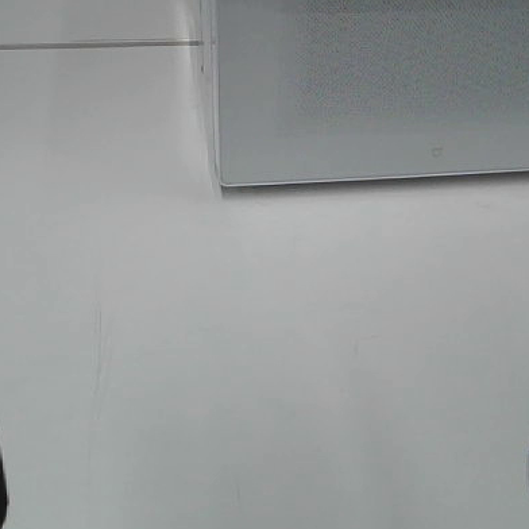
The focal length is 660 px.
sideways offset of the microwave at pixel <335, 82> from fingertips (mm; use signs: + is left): -51
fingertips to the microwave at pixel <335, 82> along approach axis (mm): 389
